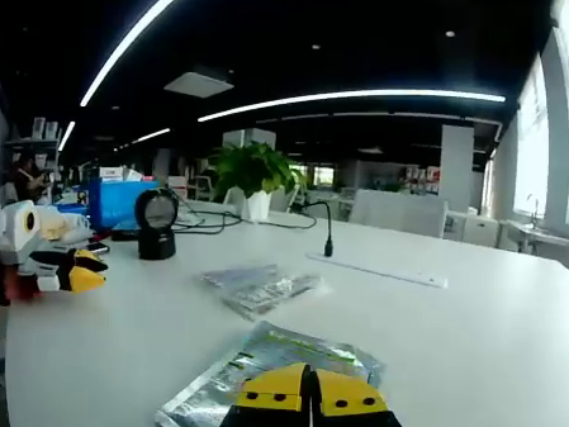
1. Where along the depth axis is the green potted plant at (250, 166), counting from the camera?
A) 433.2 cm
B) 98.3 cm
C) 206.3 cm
B
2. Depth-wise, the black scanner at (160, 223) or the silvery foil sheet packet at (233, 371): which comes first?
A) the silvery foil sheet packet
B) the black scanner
A
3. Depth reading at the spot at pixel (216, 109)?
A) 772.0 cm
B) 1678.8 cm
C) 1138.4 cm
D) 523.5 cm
D
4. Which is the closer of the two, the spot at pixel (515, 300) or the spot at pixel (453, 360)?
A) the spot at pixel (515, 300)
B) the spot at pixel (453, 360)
B
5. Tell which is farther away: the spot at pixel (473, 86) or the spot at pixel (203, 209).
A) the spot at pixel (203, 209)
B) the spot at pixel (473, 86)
B
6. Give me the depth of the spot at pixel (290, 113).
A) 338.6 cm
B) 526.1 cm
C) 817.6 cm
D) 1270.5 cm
B
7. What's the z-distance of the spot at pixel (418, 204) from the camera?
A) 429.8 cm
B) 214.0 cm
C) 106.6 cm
C
